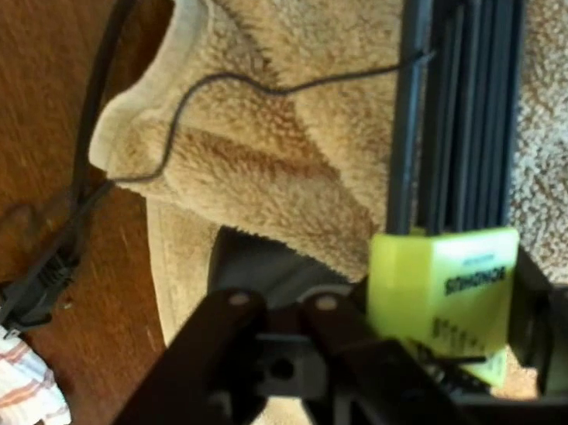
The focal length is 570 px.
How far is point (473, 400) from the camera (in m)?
0.10
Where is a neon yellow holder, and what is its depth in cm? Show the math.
Position in the image: (442, 279)
Edges: (442, 234), (442, 358)
Span in pixels = 358 − 234 = 124 px
Real span ≈ 3.0 cm
Distance from the camera = focal length × real span ÷ span in pixels = 570 × 3.0 ÷ 124 = 13.8 cm
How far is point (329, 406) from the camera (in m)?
0.12
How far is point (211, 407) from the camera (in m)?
0.09
